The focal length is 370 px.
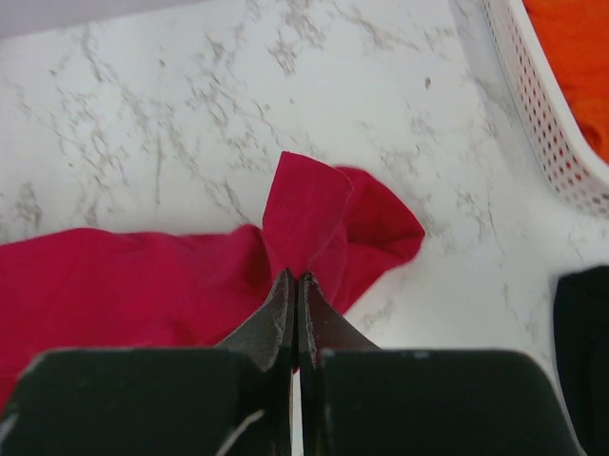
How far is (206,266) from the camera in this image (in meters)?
0.326

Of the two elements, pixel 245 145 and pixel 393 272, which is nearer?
pixel 393 272

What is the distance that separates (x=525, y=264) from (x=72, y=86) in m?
0.526

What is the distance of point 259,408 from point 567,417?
1.082 feet

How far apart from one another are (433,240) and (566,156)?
11.9cm

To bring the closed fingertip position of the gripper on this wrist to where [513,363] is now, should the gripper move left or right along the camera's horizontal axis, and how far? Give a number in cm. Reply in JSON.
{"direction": "right", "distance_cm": 2.1}

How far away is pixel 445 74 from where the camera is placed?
385mm

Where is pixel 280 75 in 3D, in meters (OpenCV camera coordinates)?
(-0.025, -0.170, 0.410)

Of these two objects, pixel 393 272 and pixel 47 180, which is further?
pixel 47 180

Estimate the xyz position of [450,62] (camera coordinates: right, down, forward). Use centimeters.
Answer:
(15.6, -17.6, 38.9)

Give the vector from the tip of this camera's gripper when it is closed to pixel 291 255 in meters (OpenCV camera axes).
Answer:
(-0.003, -0.010, 0.001)

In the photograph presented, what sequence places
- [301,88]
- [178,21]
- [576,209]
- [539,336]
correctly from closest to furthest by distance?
[539,336] < [576,209] < [301,88] < [178,21]

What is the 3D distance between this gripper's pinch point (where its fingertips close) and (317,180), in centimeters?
4.7

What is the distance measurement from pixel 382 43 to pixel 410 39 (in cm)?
3.1

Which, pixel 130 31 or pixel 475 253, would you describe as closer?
pixel 475 253

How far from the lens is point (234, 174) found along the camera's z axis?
38.0 centimetres

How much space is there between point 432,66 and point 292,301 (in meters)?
0.366

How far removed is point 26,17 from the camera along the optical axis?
45.9 centimetres

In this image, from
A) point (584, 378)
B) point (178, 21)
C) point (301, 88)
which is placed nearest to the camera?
point (584, 378)

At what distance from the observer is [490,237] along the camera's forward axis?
1.077 ft

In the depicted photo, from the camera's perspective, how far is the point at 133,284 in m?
0.323

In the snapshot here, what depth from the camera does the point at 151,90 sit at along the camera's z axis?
1.400 ft

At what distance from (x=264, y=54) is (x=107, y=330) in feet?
1.079

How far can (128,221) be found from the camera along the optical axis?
1.241 feet

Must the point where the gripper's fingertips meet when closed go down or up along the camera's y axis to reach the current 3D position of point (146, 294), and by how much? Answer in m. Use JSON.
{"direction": "down", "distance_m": 0.035}

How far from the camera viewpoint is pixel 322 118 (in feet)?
1.269

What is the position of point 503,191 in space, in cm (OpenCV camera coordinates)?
(18.5, -3.4, 34.0)
